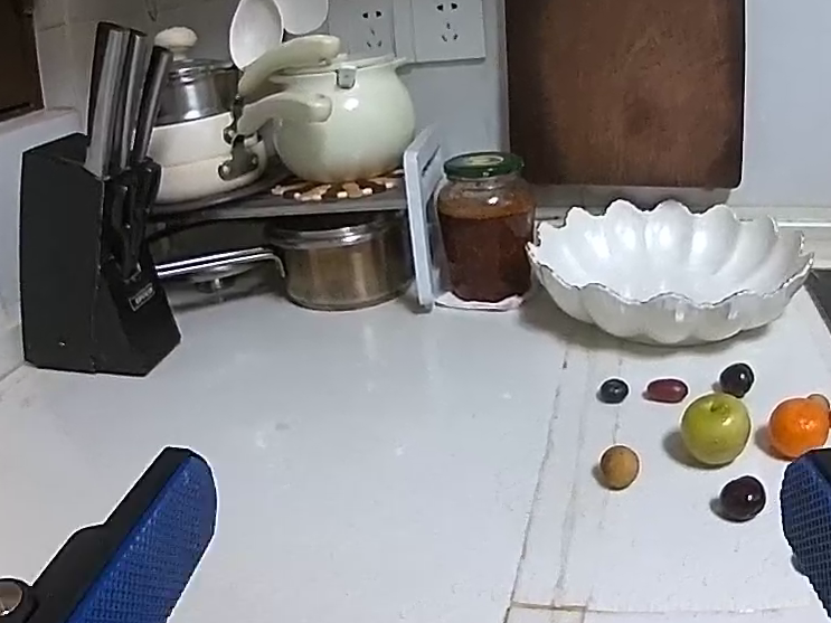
Reading the objects left to right like words in a sentence, does the knife block at (98, 317) come before or after the green apple at (714, 427)?
1: before 2: after
1
Were the wrist camera rolled upside down about its lens axis, would the knife block at (98, 317) show up to the left or right of the green apple at (714, 427)?
1: left 2: right
2
Reading the picture upward from its lower edge, which comes last, the knife block at (98, 317) or the green apple at (714, 427)?
1: the green apple 2: the knife block
2
